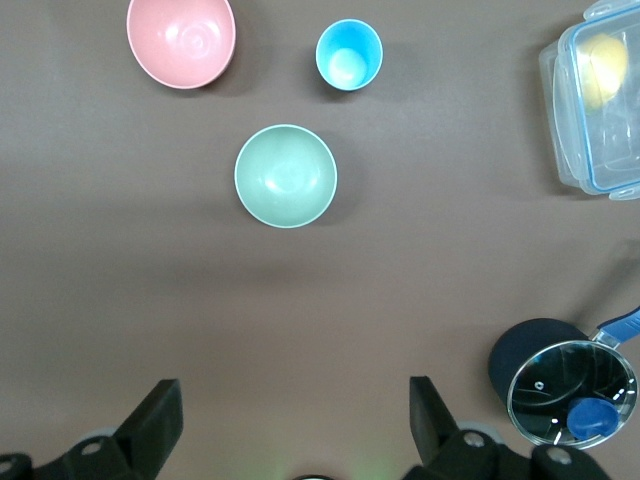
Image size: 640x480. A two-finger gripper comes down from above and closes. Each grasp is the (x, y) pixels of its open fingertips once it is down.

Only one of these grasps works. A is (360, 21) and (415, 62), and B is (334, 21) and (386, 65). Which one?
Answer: B

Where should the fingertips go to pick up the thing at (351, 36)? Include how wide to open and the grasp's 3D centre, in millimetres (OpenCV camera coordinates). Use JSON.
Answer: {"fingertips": [[359, 62], [386, 66]], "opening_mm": 37, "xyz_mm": [68, -237, 515]}

